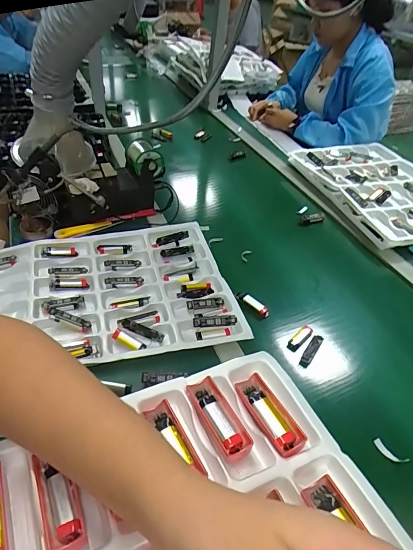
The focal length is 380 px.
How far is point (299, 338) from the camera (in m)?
0.631
